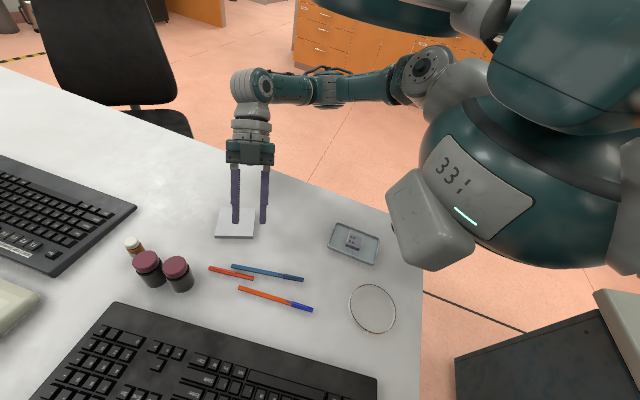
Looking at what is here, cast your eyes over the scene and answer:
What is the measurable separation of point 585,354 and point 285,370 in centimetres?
78.3

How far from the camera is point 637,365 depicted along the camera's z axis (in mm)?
505

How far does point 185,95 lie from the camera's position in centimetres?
224.7

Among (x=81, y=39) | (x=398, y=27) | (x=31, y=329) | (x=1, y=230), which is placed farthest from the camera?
(x=81, y=39)

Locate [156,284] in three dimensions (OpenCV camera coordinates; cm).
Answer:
(-27.3, 14.1, 40.4)

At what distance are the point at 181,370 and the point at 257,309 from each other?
127 millimetres

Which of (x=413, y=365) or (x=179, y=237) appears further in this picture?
(x=179, y=237)

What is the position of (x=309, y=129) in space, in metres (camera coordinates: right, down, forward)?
(-0.097, -0.655, 2.243)

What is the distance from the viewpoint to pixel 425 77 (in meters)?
0.385

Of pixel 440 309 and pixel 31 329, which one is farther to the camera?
pixel 440 309

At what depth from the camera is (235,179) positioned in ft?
1.400

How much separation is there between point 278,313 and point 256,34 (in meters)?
4.600

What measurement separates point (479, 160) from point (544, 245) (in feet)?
0.361

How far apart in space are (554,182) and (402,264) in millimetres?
343

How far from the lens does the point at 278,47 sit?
365.8 centimetres

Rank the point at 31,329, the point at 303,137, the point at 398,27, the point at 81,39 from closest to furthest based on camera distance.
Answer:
the point at 398,27 < the point at 31,329 < the point at 81,39 < the point at 303,137

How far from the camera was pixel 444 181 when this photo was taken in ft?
0.994

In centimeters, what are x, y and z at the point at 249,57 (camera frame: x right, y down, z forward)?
(-92.6, -187.1, 317.2)

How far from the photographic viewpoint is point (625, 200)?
22.3 cm

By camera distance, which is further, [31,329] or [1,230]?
[1,230]

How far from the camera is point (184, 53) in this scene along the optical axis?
113.37 inches

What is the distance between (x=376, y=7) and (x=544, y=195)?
0.260m

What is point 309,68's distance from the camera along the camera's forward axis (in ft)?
10.420
